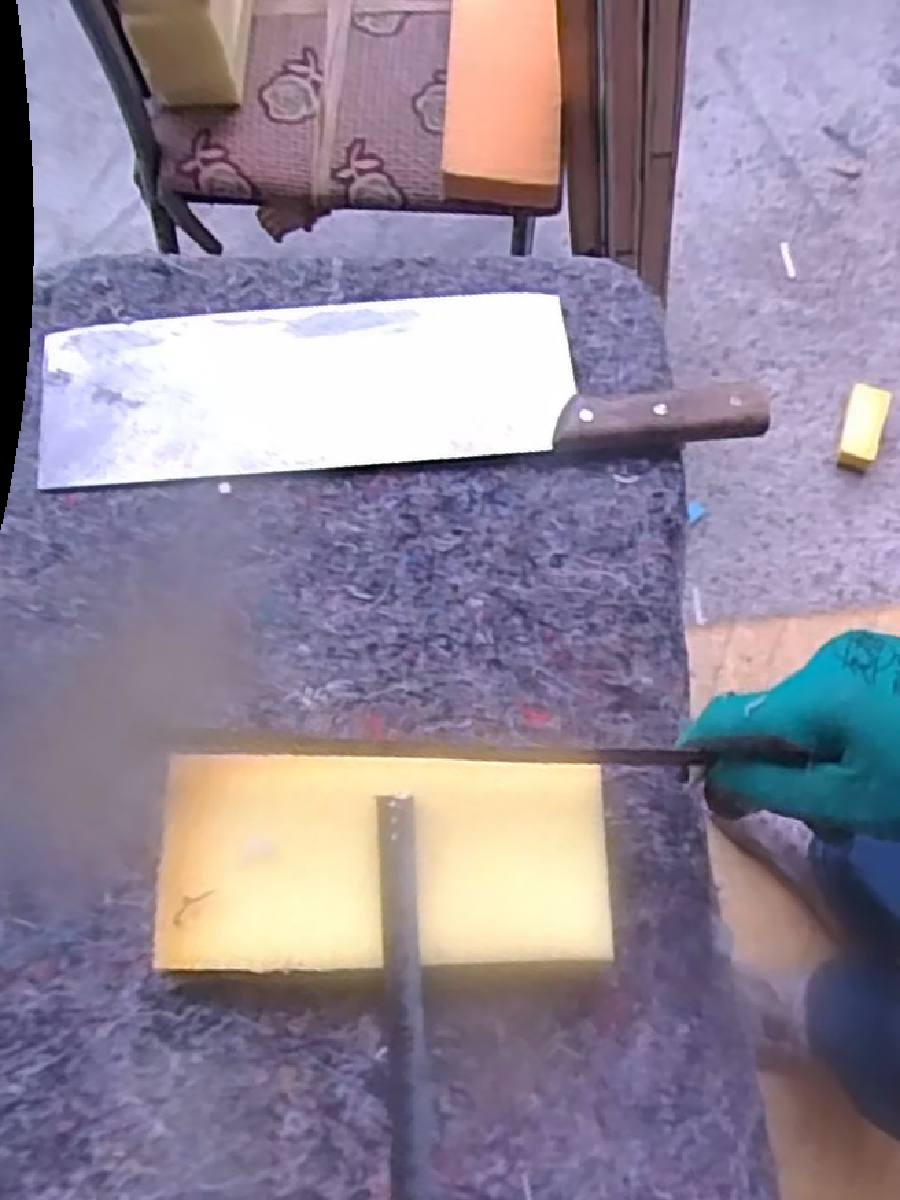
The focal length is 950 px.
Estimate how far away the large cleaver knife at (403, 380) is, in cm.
53.1
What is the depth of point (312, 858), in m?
0.414
